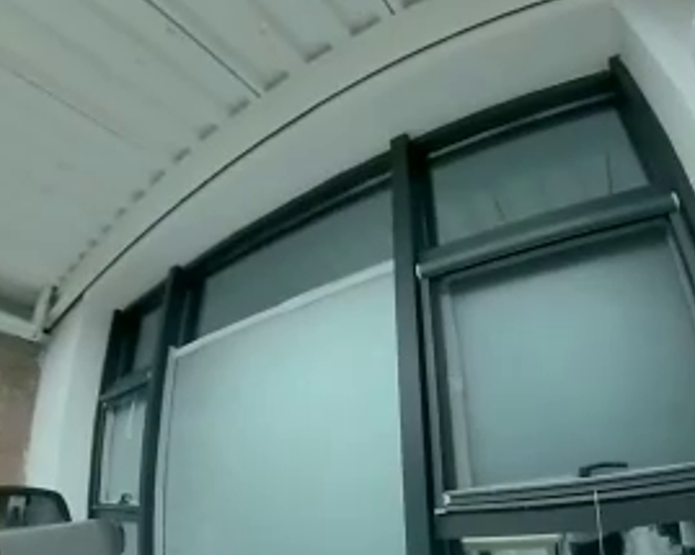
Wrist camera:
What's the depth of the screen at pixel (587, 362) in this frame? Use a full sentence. The camera sees the screen at pixel (587, 362) at a depth of 0.94 meters.
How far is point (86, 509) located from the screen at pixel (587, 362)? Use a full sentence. As the crow flies, point (86, 509) to the screen at pixel (587, 362) is 3.03 meters.
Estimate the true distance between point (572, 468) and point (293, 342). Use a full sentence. Going straight from point (572, 468) to point (293, 342) covers 1.19 meters.
